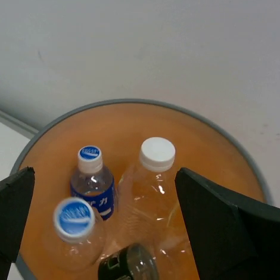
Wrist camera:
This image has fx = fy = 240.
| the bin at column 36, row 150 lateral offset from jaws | Left 3.0 in |
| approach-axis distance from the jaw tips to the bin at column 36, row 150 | 3.1 in |
